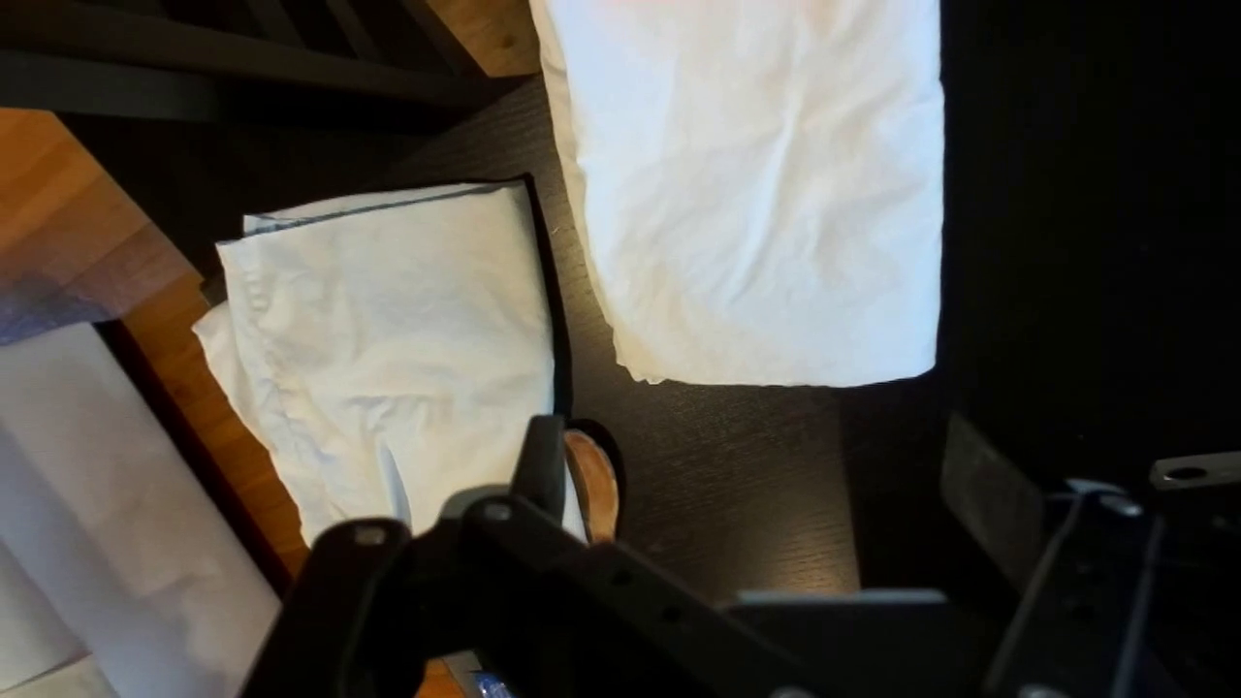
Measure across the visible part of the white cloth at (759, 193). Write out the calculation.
Real size ≈ 18.4 cm
Opposite edges: (567, 193), (942, 193)
Size in pixels = 942 - 567 = 375 px
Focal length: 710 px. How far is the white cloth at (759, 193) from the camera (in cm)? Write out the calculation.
Depth = focal length · real size / size in pixels = 710 · 18.4 / 375 = 34.8 cm
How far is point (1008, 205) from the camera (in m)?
0.355
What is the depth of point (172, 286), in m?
1.600
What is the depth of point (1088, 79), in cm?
32.4
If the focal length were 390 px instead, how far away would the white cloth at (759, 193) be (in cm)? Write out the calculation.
Depth = focal length · real size / size in pixels = 390 · 18.4 / 375 = 19.1 cm
